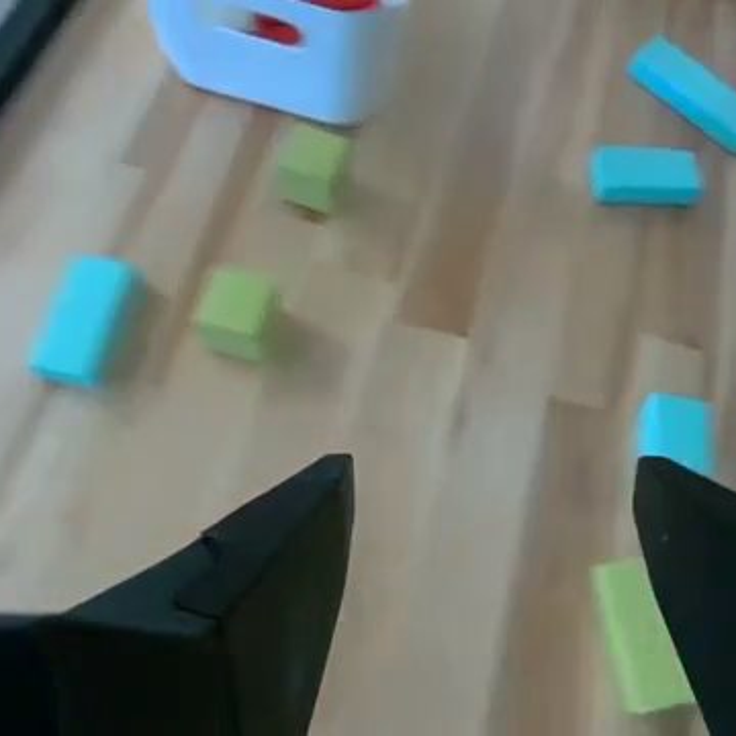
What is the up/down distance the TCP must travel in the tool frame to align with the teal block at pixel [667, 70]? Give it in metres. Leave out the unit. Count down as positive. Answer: -0.093
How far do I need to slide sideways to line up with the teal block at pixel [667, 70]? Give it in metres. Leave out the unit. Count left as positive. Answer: -0.126
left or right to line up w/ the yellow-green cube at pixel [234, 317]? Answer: left
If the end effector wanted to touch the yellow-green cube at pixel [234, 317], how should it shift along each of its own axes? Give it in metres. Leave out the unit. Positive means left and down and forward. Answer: (0.104, 0.021, 0.185)
